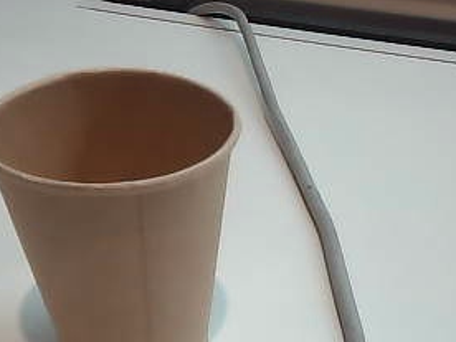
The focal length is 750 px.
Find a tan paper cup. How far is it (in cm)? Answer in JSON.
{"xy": [119, 233], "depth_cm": 20.6}
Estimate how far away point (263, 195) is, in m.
0.359
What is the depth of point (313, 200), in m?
0.349
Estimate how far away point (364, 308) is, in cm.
29.6
